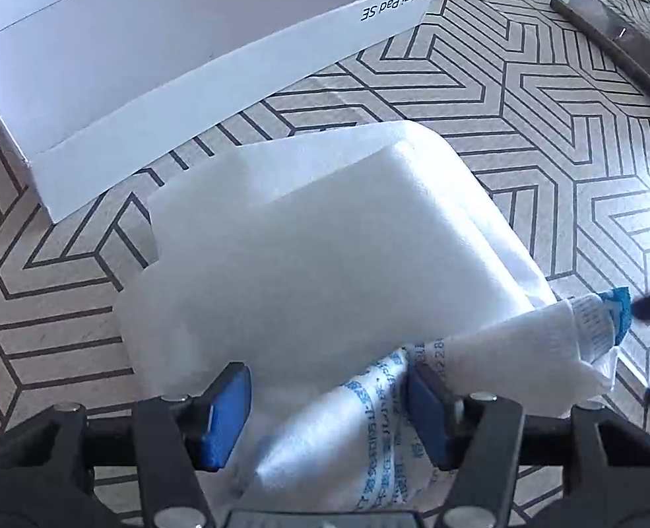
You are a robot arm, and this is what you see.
Q: Estimate the distance from the camera to the table @ <582, 171>. Give it in millimeters.
A: 267 millimetres
Q: Between the surface at <404, 73> and the box @ <212, 72>, what's closest to the camera?
A: The box @ <212, 72>
Q: Find the distance between the surface at <560, 178> and the camera. Give it in millimeters.
A: 260 millimetres
Q: Is the surface at <121, 164> nearer to the camera than the surface at <35, 384>, or the other way round?
A: The surface at <35, 384>
Q: Estimate, in the real 3D scene, the distance from the box @ <212, 72> to the table @ <582, 171>. Give it in millimeters.
A: 218 millimetres
Q: Measure the surface at <510, 169> to the surface at <35, 384>, straight line. Give it in millimeters.
A: 252 millimetres
